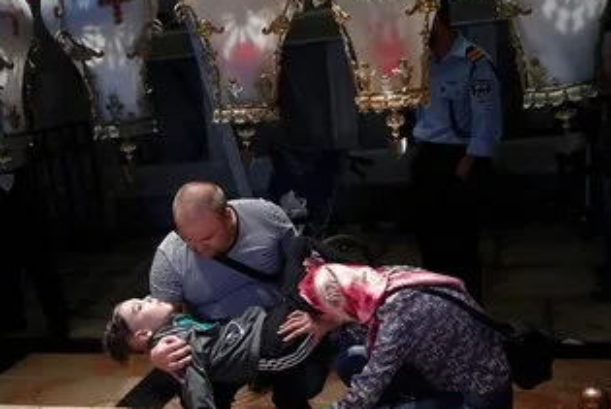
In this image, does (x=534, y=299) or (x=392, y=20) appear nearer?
(x=392, y=20)

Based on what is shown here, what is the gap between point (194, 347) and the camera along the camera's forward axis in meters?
3.32

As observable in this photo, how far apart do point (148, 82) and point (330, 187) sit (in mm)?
5164

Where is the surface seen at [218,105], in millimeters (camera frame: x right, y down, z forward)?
(-208, -232, 2006)

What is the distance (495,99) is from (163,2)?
4076 millimetres

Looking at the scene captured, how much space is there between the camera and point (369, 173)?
9.01 meters

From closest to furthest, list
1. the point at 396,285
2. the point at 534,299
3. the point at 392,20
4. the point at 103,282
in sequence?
the point at 392,20 < the point at 396,285 < the point at 534,299 < the point at 103,282

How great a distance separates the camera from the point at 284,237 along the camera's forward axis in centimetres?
389

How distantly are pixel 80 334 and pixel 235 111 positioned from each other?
5225 millimetres

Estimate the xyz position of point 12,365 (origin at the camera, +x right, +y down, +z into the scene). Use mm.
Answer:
(-2221, 1215, 6167)

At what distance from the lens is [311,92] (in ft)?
29.1

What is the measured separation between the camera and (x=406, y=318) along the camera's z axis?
299cm

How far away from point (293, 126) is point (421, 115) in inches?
148

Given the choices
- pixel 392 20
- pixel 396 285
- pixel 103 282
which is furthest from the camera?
pixel 103 282

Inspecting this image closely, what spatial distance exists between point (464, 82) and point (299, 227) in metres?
1.22

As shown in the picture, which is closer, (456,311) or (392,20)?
(392,20)

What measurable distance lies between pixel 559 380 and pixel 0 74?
13.2ft

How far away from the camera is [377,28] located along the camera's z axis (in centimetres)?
185

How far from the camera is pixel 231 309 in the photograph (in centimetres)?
376

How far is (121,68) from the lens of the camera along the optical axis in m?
2.00

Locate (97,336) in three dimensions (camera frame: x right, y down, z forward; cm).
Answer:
(-168, 106, 665)

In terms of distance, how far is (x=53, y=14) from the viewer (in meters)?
1.98

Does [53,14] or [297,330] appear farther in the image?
[297,330]
